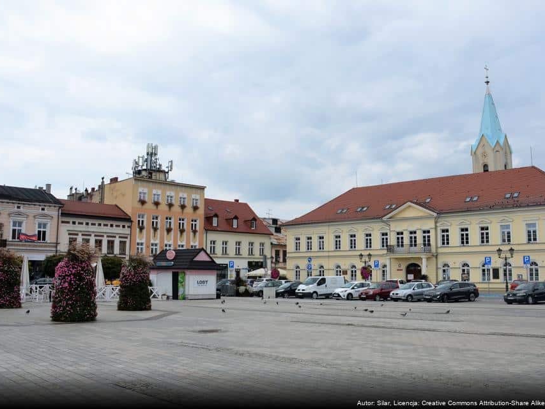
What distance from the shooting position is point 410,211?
59.8 metres

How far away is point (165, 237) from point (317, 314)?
46151mm

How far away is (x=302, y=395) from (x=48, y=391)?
3.54 m

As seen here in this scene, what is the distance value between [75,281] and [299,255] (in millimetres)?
51180

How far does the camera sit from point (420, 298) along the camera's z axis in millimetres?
38107

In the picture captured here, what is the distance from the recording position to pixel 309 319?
2138 centimetres

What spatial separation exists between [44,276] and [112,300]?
23.2 m

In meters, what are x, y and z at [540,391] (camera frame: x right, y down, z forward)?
(3.78, 2.64, 7.79)

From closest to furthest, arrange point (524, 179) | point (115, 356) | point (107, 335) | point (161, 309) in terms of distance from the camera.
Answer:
1. point (115, 356)
2. point (107, 335)
3. point (161, 309)
4. point (524, 179)

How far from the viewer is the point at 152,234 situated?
66.8 meters

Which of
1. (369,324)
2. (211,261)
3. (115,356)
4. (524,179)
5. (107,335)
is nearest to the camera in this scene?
(115,356)

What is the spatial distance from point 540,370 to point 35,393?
8057 millimetres

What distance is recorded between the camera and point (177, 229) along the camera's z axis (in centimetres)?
6925

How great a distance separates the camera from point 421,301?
127 ft

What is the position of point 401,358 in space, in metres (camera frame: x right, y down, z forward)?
(2.53, 3.02, 10.90)

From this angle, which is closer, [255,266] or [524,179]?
[524,179]

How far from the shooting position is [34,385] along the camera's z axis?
8.38 m

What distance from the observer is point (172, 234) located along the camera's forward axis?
6883cm

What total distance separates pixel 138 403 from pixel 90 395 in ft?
2.68

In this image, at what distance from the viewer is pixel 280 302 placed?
36.2 meters

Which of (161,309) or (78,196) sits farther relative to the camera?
(78,196)

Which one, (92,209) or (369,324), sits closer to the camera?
(369,324)

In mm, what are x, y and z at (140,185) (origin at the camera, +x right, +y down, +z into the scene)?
(-15346, -2270, 66137)
